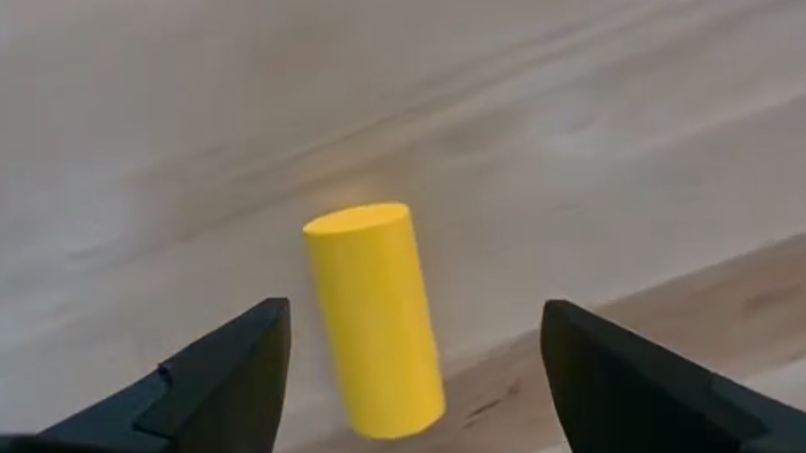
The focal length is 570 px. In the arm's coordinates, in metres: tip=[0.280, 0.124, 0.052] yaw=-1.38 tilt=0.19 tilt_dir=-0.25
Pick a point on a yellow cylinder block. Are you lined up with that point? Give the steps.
Yellow cylinder block: at (375, 321)
Going straight down, the gripper lands at: (401, 276)
Gap right in the picture: about -0.006 m
Gap up in the picture: about -0.012 m
Picture right, in the arm's axes = (cos(yaw), sin(yaw)) = (cos(-1.38), sin(-1.38)) = (0.190, -0.982)
Picture up, in the arm's axes = (-sin(yaw), cos(yaw)) = (0.982, 0.190)
Move = gap right * picture right + gap up * picture up = -0.006 * (0.190, -0.982) + (-0.012) * (0.982, 0.190) = (-0.013, 0.004) m
Target = tip + move = (0.280, 0.124) + (-0.013, 0.004) = (0.267, 0.128) m
Distance to move = sqrt((-0.013)^2 + 0.004^2) = 0.014 m
Lined up (within 0.02 m)? 0.014 < 0.02, so yes
